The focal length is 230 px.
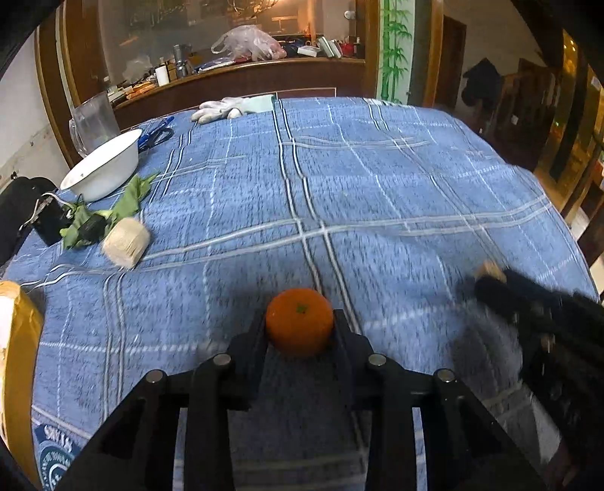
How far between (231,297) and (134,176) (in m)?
0.223

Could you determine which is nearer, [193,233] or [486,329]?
[486,329]

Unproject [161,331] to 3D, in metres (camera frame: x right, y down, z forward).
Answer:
(-0.088, 0.048, 0.123)

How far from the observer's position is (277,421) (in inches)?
3.71

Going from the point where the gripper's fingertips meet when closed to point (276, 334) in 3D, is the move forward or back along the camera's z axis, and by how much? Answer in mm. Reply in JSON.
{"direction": "back", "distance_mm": 29}

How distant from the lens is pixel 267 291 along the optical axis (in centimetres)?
14.0

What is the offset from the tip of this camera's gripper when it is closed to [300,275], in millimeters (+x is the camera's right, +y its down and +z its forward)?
(1, -22, 16)

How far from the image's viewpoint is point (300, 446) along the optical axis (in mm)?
85

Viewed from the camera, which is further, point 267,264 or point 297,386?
point 267,264

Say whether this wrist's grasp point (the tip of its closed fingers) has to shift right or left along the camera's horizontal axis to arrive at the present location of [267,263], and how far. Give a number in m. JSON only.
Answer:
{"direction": "left", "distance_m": 0.021}

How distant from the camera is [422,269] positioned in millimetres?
145

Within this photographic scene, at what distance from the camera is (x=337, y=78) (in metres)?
0.606

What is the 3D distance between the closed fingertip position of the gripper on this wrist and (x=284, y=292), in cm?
2.3

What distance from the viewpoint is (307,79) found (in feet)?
1.975

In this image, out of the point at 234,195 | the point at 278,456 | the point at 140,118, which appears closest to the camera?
the point at 278,456

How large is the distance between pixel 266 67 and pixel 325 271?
732mm

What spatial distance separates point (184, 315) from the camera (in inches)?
5.11

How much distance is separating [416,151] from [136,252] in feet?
1.076

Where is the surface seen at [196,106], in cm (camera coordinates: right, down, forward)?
(-34.9, -50.1, 61.0)

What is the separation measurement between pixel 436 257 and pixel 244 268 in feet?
0.452

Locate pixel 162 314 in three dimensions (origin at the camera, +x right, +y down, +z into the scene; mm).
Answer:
(-90, 38, 130)

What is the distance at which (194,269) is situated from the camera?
152 mm

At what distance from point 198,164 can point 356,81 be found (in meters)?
0.682

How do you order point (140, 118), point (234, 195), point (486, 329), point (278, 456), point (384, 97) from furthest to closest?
point (384, 97) > point (140, 118) > point (234, 195) > point (486, 329) > point (278, 456)

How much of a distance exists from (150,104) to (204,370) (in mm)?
907

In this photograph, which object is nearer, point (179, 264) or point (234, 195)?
point (179, 264)

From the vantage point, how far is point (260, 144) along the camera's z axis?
26.8 centimetres
